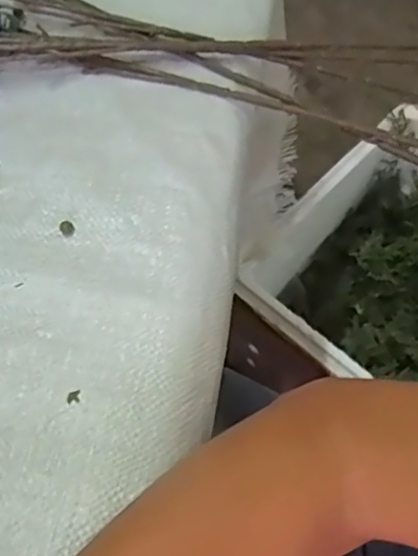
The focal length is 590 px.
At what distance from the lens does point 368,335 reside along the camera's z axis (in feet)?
3.013

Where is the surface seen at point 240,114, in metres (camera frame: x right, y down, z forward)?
(0.020, -0.107, 0.385)

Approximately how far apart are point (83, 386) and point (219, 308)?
0.088 metres

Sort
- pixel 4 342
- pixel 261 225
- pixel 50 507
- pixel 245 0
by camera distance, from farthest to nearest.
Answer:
pixel 261 225, pixel 245 0, pixel 4 342, pixel 50 507

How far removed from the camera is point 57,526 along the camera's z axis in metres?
0.260

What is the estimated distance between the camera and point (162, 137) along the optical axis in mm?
367

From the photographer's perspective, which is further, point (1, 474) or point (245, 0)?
point (245, 0)

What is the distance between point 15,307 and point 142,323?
6.9cm

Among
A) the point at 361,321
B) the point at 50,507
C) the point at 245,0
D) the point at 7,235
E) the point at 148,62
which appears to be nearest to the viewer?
the point at 50,507

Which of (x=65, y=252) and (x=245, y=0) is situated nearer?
(x=65, y=252)

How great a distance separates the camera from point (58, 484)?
27.0cm

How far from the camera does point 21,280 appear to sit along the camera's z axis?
0.322 m

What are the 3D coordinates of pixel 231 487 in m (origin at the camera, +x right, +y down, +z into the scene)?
(0.009, 0.082, 0.228)

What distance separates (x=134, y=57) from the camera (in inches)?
15.67

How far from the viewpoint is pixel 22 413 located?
288 mm

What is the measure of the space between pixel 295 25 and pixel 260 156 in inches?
40.24

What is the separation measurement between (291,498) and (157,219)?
17.5cm

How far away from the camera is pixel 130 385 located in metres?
0.296

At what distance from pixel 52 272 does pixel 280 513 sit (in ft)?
0.581

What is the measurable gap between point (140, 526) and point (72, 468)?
72mm

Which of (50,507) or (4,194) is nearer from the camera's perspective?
(50,507)

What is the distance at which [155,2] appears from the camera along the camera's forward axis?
0.430 metres

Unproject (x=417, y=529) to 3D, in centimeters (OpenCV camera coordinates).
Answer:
(8.3, 10.0, 23.2)
